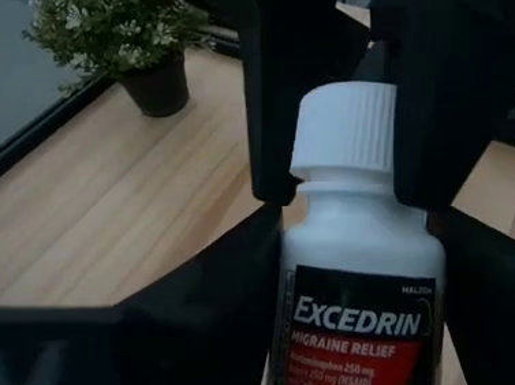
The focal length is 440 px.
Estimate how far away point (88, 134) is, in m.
0.546
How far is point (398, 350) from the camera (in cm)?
7.7
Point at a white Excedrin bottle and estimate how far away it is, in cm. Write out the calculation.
Position in the image: (357, 269)
Edges: (283, 233), (442, 249)
Apparent span = √((442 - 283)² + (249 - 233)²) = 160 px
Real span ≈ 3.1 cm
Distance from the camera = focal length × real span / apparent span = 440 × 3.1 / 160 = 8.5 cm
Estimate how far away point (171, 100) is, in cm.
54.6
